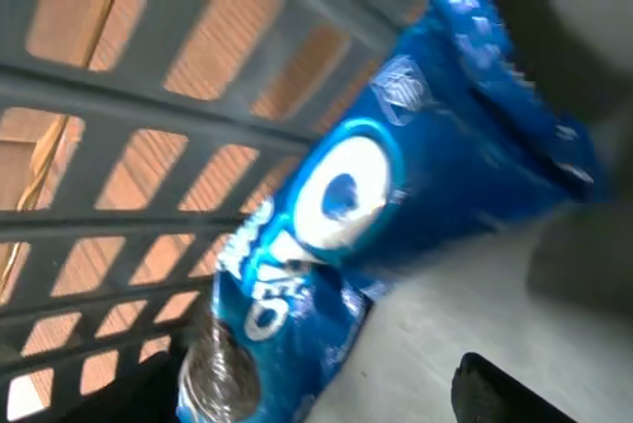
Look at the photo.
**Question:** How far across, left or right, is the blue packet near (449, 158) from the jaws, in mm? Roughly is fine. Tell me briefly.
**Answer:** Roughly 29 millimetres to the right for the blue packet.

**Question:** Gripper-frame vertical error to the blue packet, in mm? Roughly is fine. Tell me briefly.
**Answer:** 48 millimetres up in the wrist view.

